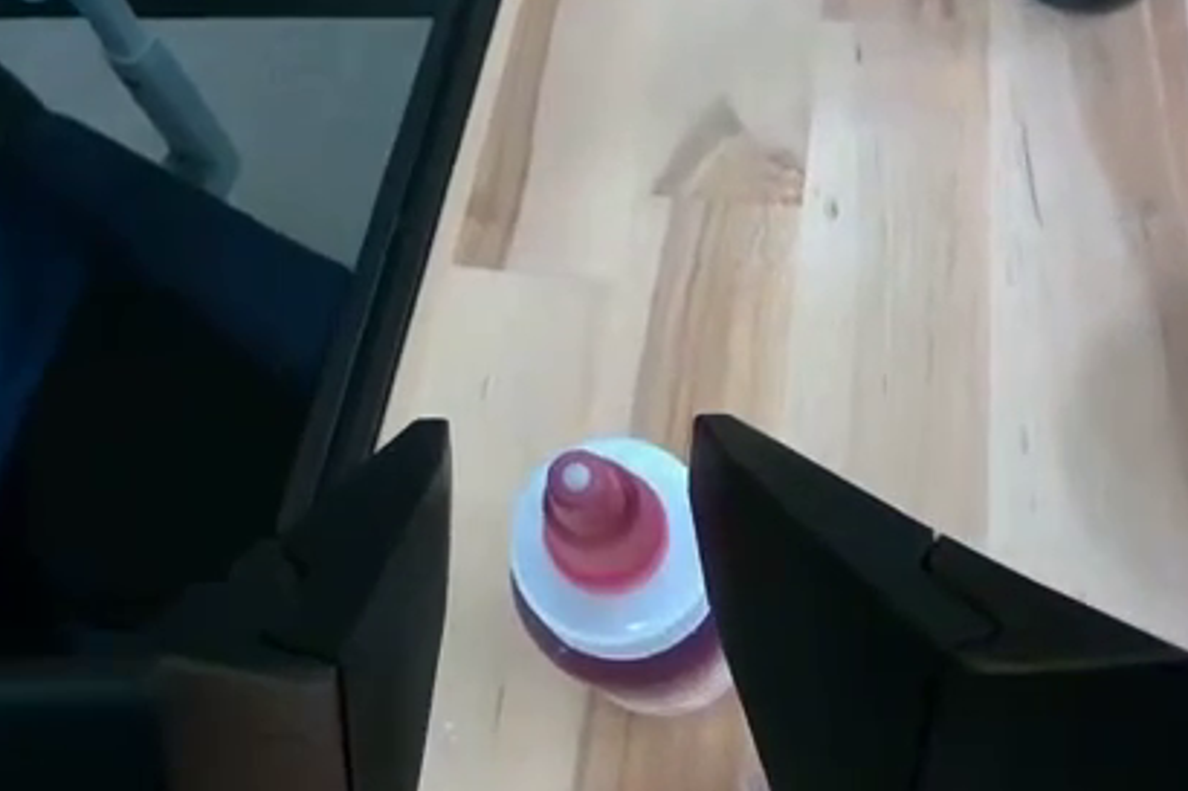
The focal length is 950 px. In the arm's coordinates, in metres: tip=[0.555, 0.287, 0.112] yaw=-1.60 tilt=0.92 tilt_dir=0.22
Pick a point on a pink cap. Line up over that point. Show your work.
Pink cap: pixel (607, 520)
Where the gripper would land: (597, 471)
Error right in the picture: about 0.000 m
Error up in the picture: about -0.004 m
Picture right, in the arm's axes = (cos(yaw), sin(yaw)) = (cos(-1.60), sin(-1.60)) = (-0.029, -1.000)
Picture up, in the arm's axes = (-sin(yaw), cos(yaw)) = (1.000, -0.029)
Move = error right * picture right + error up * picture up = 0.000 * (-0.029, -1.000) + (-0.004) * (1.000, -0.029) = (-0.004, 0.000) m
Target = tip + move = (0.555, 0.287) + (-0.004, 0.000) = (0.551, 0.287) m
Length of the move = sqrt((-0.004)^2 + 0.000^2) = 0.004 m
Lined up before moving (within 0.02 m)? 0.004 < 0.02, so yes
